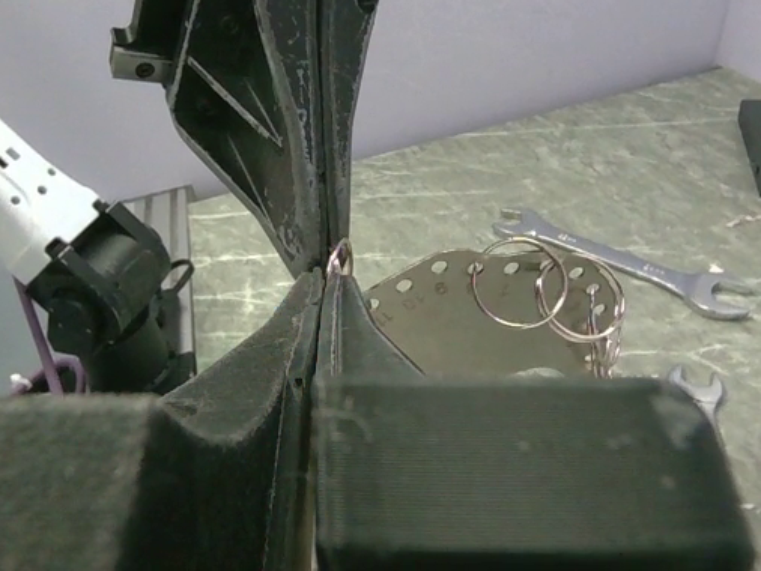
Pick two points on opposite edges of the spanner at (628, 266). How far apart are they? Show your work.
Real span ≈ 19.3 cm
Edges: (495, 224), (713, 294)
Apparent span = √((713 − 495)² + (294 − 224)²) = 229 px
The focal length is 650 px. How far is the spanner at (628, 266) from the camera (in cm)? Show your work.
Distance = focal length × real span ÷ apparent span = 650 × 19.3 ÷ 229 = 54.8 cm
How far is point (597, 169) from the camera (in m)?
0.687
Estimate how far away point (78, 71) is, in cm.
67.2
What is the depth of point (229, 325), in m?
0.572
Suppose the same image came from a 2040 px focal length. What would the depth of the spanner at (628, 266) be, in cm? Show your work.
Distance = focal length × real span ÷ apparent span = 2040 × 19.3 ÷ 229 = 171.9 cm
